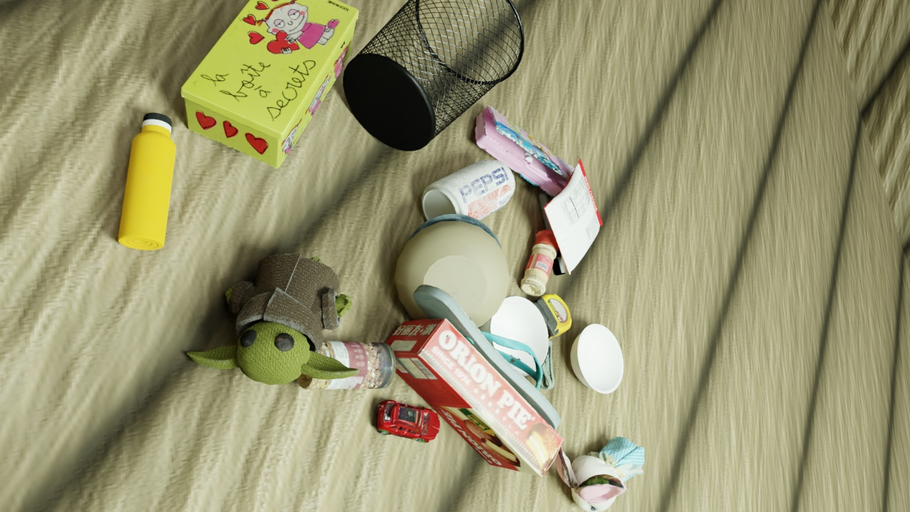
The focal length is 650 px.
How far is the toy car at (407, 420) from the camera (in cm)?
81.4
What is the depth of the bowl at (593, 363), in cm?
104.9
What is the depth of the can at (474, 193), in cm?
94.8
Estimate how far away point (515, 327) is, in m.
0.900
